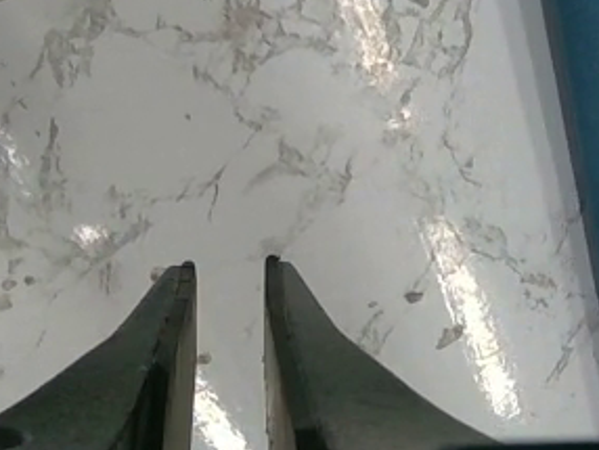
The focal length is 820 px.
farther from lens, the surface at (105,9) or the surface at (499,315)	The surface at (499,315).
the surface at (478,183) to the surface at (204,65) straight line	0.097 m.
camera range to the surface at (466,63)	0.232 m.
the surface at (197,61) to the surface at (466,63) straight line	0.078 m.
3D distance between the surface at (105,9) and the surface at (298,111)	0.059 m.
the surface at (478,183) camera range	0.255 m.
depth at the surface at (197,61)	0.204 m.
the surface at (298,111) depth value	0.221 m.
